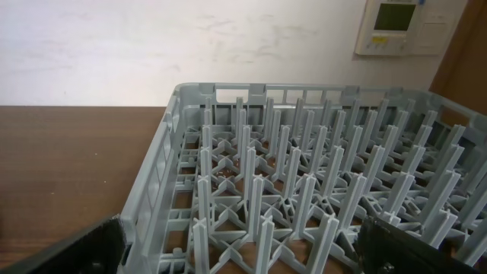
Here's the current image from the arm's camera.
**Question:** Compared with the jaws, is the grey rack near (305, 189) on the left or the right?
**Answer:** Right.

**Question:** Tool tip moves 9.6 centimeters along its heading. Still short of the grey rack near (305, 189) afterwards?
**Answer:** Yes.

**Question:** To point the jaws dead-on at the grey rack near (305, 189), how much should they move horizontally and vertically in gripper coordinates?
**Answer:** 6.6 centimeters right, 8.7 centimeters down.

